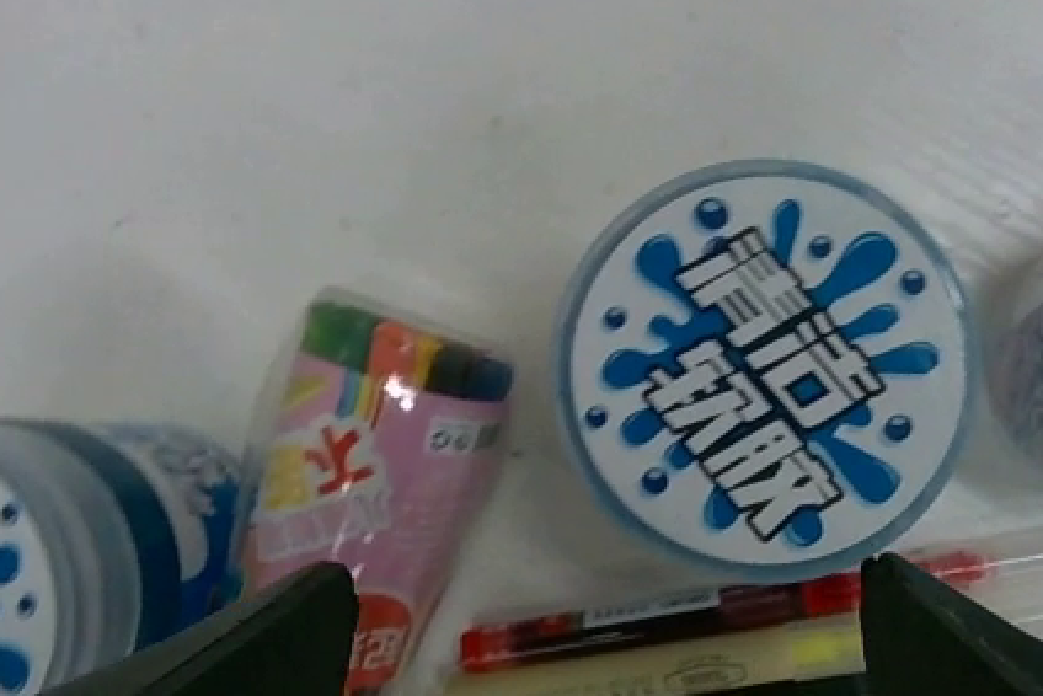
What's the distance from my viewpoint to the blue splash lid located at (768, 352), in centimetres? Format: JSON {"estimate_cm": 14.4}
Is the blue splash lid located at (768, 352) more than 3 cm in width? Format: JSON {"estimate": true}
